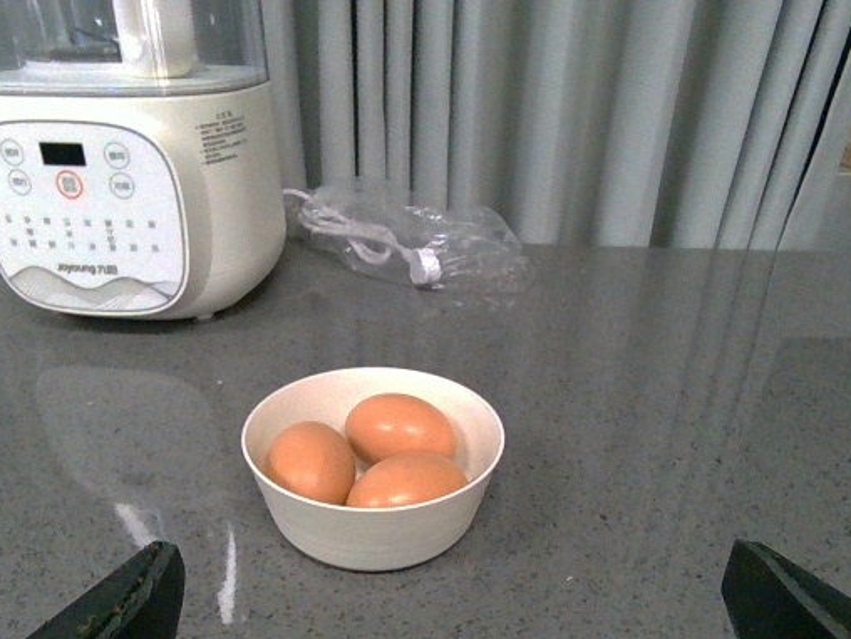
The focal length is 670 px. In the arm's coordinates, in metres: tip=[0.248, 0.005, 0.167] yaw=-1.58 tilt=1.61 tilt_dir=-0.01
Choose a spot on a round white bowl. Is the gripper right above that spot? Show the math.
Round white bowl: at (345, 537)
Spot straight below the gripper: below the image
Error right in the image ≈ -0.027 m
Error up in the image ≈ 0.137 m
Image right, in the arm's axes = (cos(yaw), sin(yaw)) = (cos(-1.58), sin(-1.58)) = (-0.009, -1.000)
Image up, in the arm's axes = (-sin(yaw), cos(yaw)) = (1.000, -0.009)
Move = error right × image right + error up × image up = -0.027 × (-0.009, -1.000) + 0.137 × (1.000, -0.009) = (0.137, 0.026) m
New position = tip + move = (0.248, 0.005) + (0.137, 0.026) = (0.385, 0.031) m
Distance to move = √(0.137² + 0.026²) = 0.139 m
Lined up (within 0.02 m)? 0.139 ≥ 0.02, so no
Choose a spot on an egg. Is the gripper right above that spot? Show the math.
Egg: at (406, 478)
Spot straight below the gripper: below the image
Error right in the image ≈ -0.003 m
Error up in the image ≈ 0.155 m
Image right, in the arm's axes = (cos(yaw), sin(yaw)) = (cos(-1.58), sin(-1.58)) = (-0.009, -1.000)
Image up, in the arm's axes = (-sin(yaw), cos(yaw)) = (1.000, -0.009)
Move = error right × image right + error up × image up = -0.003 × (-0.009, -1.000) + 0.155 × (1.000, -0.009) = (0.155, 0.002) m
New position = tip + move = (0.248, 0.005) + (0.155, 0.002) = (0.403, 0.007) m
Distance to move = √(0.155² + 0.002²) = 0.155 m
Lined up (within 0.02 m)? 0.155 ≥ 0.02, so no
